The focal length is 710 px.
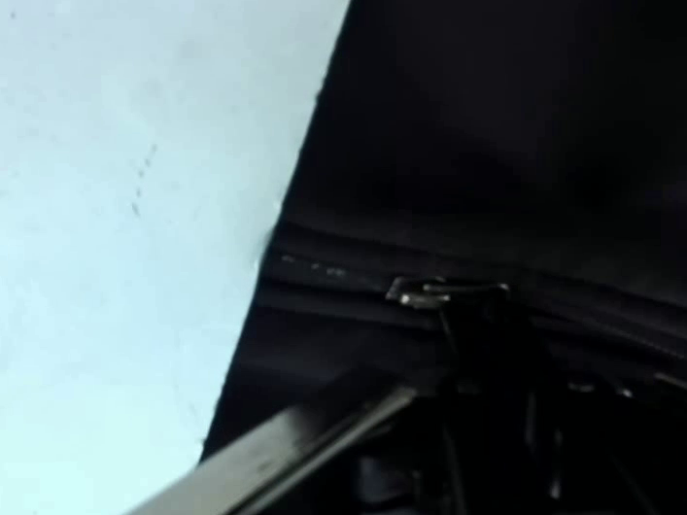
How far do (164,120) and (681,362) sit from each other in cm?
13.4

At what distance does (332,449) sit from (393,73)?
2.86 inches

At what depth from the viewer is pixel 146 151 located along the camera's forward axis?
0.139 m

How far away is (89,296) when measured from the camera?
5.92 inches

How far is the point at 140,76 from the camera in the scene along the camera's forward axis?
0.439 ft

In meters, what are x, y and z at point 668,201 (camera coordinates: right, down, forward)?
(0.070, -0.012, 0.152)

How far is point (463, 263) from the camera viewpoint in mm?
156

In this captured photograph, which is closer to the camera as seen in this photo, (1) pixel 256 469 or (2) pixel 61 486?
(1) pixel 256 469

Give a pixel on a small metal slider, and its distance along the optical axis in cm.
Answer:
(424, 296), 16.2 cm

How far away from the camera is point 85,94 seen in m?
0.135

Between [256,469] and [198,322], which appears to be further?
[198,322]

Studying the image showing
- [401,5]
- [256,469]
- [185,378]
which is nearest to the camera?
[256,469]

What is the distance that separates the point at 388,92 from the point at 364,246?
3.3 centimetres

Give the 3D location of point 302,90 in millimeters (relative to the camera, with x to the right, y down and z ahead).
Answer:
(-8, -31, 135)

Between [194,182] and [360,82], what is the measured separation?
3.8cm

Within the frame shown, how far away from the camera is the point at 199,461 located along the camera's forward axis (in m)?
0.171

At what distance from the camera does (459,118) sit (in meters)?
0.143

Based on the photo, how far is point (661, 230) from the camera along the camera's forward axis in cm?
15.5
